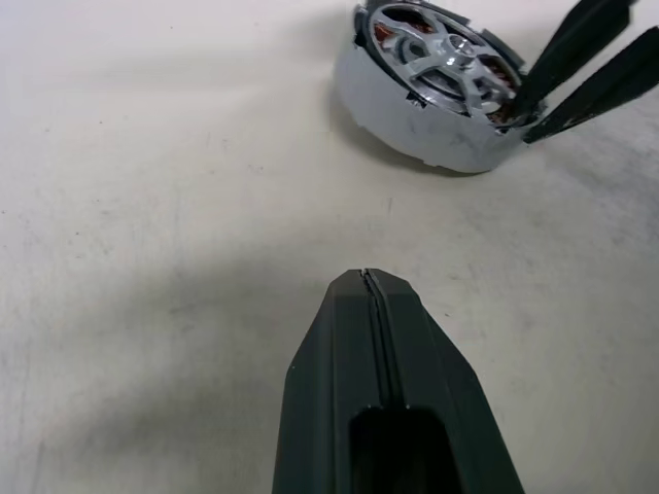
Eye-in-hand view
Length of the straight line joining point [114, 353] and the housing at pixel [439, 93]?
13.4 centimetres.
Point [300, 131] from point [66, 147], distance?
8.5 centimetres.
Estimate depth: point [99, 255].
12.0 centimetres.
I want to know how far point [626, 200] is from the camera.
16.2 centimetres.
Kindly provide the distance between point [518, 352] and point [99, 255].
12.6 centimetres.
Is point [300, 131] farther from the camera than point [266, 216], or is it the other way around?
Point [300, 131].
